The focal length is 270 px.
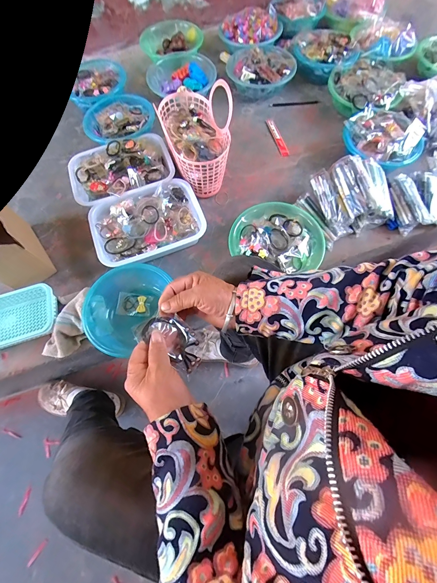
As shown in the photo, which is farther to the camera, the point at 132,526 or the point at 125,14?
the point at 125,14

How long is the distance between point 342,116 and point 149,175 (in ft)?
2.324

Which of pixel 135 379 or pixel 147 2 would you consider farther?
pixel 147 2

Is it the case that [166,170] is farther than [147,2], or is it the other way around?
[147,2]

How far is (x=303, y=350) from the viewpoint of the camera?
39.6 cm

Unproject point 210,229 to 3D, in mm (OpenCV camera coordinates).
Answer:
(-23, -180, 794)

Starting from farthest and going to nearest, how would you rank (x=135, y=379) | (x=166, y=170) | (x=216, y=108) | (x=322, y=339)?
(x=216, y=108)
(x=166, y=170)
(x=322, y=339)
(x=135, y=379)

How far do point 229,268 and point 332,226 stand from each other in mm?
451

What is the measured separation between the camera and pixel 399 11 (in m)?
1.423

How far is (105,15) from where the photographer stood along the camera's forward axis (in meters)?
1.079

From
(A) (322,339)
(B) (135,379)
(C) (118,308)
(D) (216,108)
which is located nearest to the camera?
(B) (135,379)

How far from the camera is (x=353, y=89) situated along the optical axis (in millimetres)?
901

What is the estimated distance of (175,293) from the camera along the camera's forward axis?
14.55 inches

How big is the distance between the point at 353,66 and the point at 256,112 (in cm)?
36.1

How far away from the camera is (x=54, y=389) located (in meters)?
0.762

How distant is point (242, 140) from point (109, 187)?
485 millimetres

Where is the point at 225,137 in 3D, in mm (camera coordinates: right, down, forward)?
(20, -418, 739)

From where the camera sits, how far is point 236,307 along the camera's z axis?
35.0cm

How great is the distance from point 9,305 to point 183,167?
56.6 cm

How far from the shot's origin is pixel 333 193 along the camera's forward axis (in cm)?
73.8

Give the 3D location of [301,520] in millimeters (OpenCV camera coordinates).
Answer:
(54, 146, 175)

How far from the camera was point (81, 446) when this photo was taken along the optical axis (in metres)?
0.397

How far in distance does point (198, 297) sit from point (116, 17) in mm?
1389
